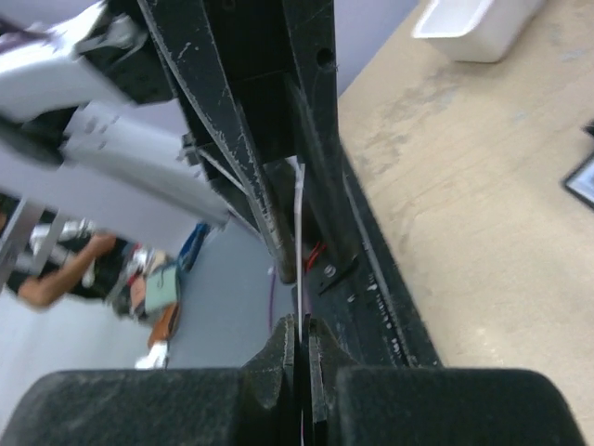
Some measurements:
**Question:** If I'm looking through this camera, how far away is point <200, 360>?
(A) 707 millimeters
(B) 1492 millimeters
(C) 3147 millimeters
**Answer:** (A) 707 millimeters

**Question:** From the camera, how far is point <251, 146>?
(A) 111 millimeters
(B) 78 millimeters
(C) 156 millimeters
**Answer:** (C) 156 millimeters

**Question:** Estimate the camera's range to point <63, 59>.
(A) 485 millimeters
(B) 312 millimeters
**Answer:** (B) 312 millimeters

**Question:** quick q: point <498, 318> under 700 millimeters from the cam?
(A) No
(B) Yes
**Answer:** (B) Yes

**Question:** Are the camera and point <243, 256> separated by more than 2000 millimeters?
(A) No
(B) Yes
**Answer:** (A) No

